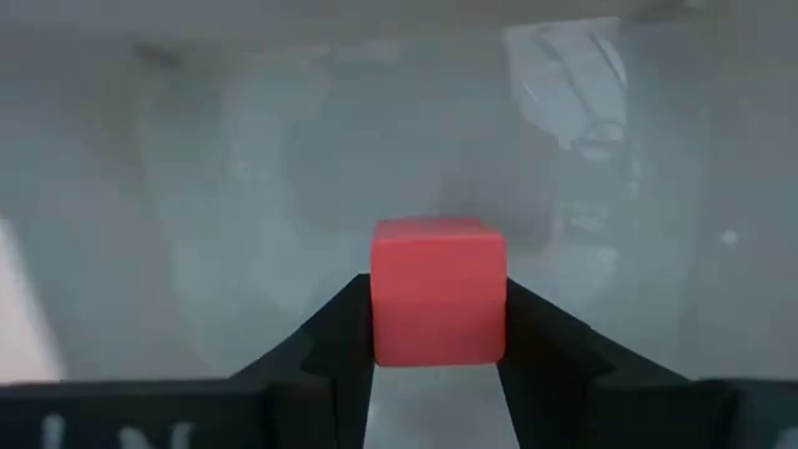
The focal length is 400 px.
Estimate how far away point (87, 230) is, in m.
0.15
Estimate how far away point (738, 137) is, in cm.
11.3
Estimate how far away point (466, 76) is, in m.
0.12
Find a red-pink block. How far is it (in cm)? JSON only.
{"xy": [439, 256], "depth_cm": 8.4}
